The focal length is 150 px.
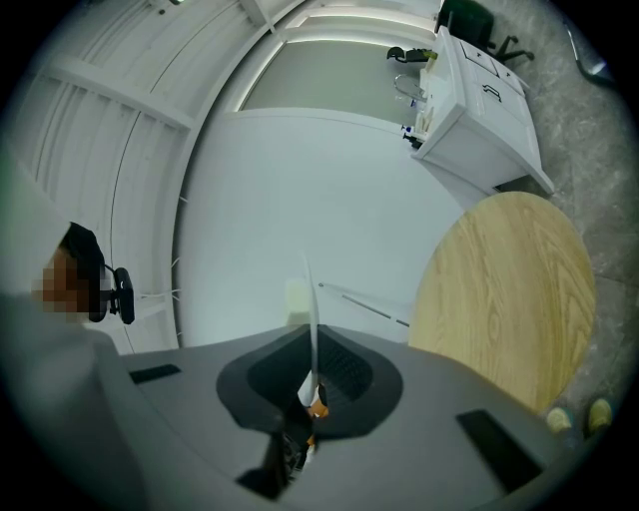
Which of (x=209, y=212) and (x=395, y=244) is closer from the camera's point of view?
(x=395, y=244)

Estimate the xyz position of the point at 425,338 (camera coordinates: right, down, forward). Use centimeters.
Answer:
(34.9, 27.8, 39.0)

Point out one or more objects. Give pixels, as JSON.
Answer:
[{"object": "table", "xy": [508, 289]}, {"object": "plate", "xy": [311, 309]}]

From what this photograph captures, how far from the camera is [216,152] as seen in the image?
1.084 metres

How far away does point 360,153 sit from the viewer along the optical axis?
86.1 centimetres

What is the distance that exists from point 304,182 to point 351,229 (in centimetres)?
45.0

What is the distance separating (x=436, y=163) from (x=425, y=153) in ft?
0.372

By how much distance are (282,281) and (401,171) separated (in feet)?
3.645

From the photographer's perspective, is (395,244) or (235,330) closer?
(395,244)

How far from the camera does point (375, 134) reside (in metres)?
0.823

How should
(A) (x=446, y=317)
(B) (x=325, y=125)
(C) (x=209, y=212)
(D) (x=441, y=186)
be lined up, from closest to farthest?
(A) (x=446, y=317) → (D) (x=441, y=186) → (B) (x=325, y=125) → (C) (x=209, y=212)

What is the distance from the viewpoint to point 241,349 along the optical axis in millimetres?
62

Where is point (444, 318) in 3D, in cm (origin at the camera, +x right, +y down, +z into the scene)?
(37.0, 19.2, 34.5)

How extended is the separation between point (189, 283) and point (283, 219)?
131.3 centimetres

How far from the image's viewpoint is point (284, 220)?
101.6 cm

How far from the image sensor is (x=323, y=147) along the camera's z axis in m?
0.904

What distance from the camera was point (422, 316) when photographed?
0.461 meters

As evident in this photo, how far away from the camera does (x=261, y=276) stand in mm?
1104
